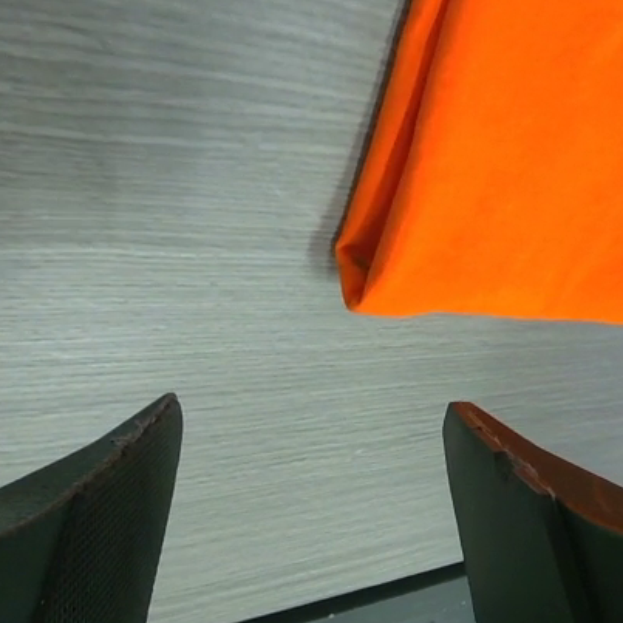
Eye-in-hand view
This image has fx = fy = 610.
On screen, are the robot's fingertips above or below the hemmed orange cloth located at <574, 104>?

The robot's fingertips appear below the hemmed orange cloth located at <574, 104> in the photo.

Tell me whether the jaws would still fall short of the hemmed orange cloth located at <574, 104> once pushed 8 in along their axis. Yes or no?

no

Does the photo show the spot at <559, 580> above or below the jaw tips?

In the photo, the spot at <559, 580> is below the jaw tips.

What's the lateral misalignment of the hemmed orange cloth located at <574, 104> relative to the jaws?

About 3.7 in to the right, I think.

